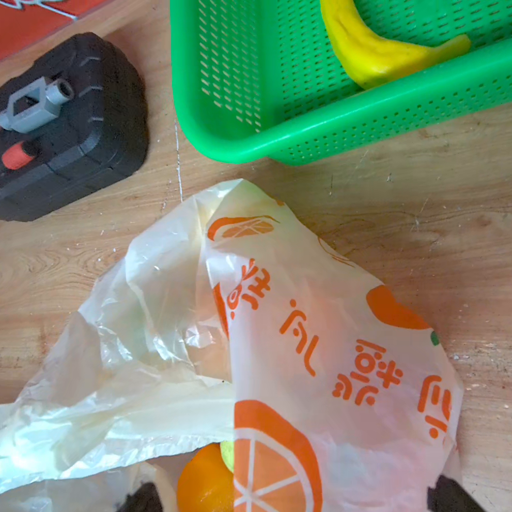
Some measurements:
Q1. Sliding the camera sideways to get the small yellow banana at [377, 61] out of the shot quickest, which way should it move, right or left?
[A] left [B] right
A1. A

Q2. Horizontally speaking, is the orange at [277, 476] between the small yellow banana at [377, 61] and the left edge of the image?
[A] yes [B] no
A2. A

